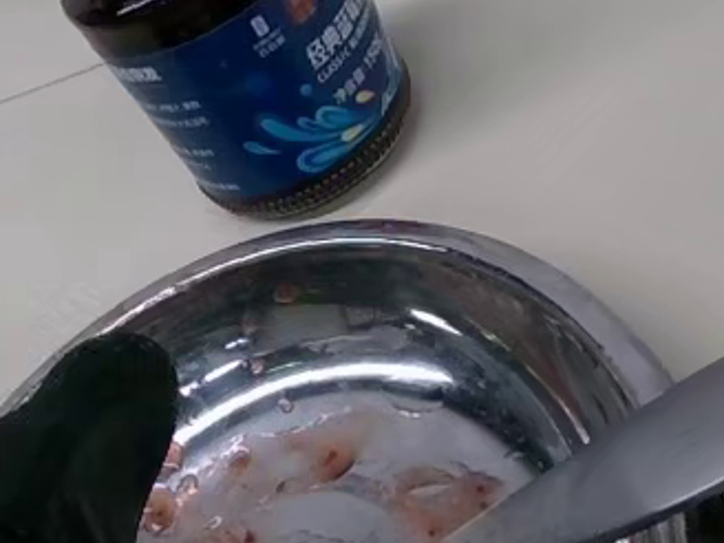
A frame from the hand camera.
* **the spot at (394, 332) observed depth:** 0.171 metres
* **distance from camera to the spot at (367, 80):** 0.203 metres
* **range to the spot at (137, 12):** 0.180 metres
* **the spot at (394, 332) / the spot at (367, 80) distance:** 0.064 metres
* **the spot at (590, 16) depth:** 0.222 metres
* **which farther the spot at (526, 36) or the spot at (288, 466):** the spot at (526, 36)
